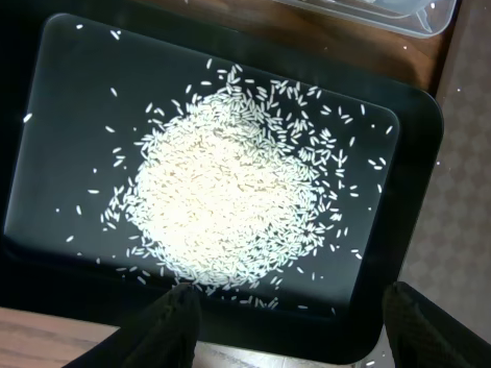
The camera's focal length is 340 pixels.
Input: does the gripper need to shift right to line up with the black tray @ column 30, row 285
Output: No
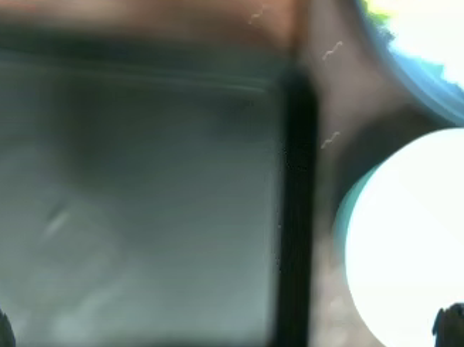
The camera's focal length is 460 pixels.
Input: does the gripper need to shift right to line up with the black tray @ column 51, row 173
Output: No
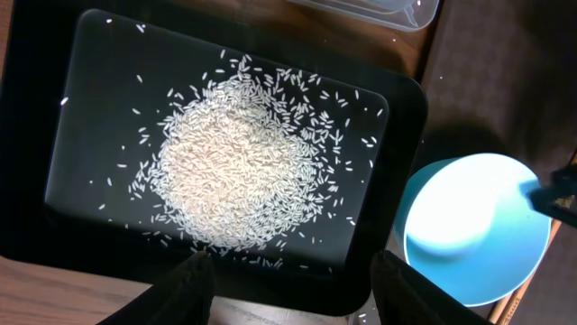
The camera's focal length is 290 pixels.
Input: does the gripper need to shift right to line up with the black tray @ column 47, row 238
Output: No
